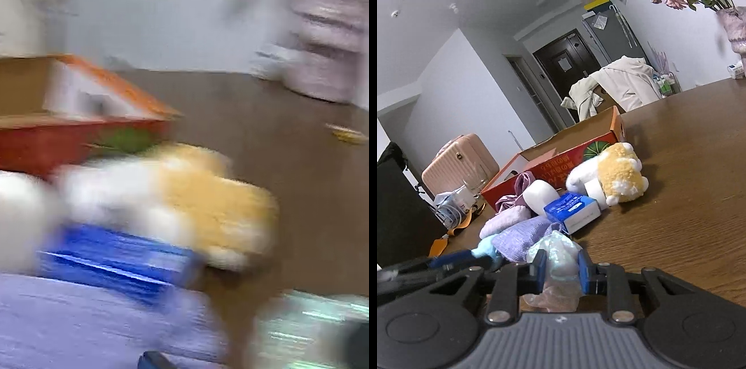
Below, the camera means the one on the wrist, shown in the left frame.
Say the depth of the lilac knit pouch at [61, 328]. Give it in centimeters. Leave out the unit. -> 20.4
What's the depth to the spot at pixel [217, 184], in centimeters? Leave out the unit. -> 34.0
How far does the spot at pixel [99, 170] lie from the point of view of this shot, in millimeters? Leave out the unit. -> 337
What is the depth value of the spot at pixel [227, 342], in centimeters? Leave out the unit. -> 27.8
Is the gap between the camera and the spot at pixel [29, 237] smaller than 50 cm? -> Yep
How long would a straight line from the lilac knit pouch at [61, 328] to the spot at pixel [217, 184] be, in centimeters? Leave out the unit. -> 16.4
